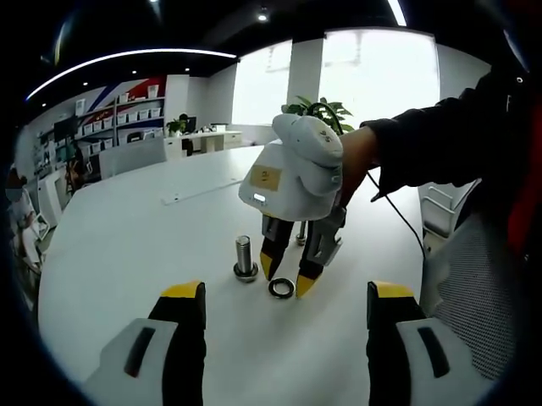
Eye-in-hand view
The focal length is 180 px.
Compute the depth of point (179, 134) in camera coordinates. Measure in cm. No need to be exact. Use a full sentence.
The distance from the camera to point (179, 134) is 258 cm.
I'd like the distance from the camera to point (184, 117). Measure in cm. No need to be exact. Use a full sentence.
In this image, the depth of point (184, 117) is roughly 288 cm.
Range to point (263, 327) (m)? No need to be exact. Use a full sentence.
The camera is separated from point (263, 327) by 0.17 m.
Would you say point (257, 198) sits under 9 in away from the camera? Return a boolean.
True
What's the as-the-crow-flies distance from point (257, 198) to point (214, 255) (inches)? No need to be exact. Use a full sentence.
The Euclidean distance from point (257, 198) to point (214, 255) measures 8 in.
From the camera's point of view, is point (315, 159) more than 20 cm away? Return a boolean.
False
